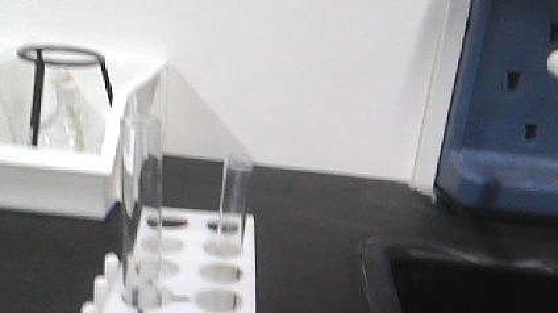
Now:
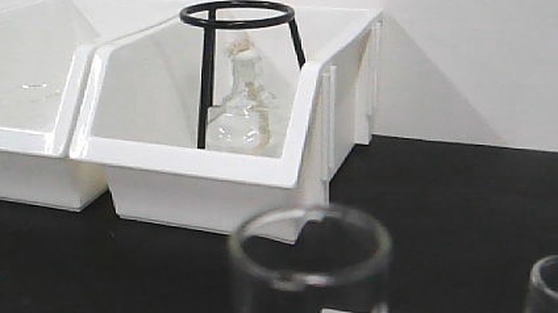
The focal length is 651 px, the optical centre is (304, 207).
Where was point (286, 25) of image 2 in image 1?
[98, 66]
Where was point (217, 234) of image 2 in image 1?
[46, 214]
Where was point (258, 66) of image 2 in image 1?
[76, 94]
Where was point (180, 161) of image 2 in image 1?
[22, 157]
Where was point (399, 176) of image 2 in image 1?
[181, 179]
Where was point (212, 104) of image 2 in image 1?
[40, 120]
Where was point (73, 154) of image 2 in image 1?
out of view
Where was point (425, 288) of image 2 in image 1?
hidden
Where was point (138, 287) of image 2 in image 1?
out of view
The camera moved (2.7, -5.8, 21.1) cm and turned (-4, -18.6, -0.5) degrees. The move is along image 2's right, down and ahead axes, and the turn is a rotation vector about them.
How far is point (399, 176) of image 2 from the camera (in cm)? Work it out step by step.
In image 1: (181, 179)
Lens distortion: small
Without the rotation = (181, 179) rotated by (4, 18.6, 0.5) degrees = (395, 133)
Disparity in y = 133 − 176 = -43 px
Pixels from centre = 133 − 207 = -74 px
Depth = (focal length × move down − pixels from centre × move ahead) / disparity = (651 × (-5.8) − (-74) × 21.1) / (-43) = (-3775.8 − (-1561.4)) / (-43) = -2214.4 / (-43) = 51.5 cm
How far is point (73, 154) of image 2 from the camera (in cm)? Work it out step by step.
In image 1: out of view, so can't triangulate
Depth ≈ 41.5 cm
